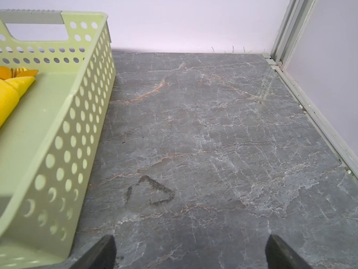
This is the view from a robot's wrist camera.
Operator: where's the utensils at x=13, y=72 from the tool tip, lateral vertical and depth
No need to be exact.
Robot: 258mm to the left / 57mm up / 220mm forward.
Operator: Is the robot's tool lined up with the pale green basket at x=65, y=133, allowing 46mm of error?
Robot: Nope.
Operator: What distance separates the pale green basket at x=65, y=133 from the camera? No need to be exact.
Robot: Roughly 133mm.
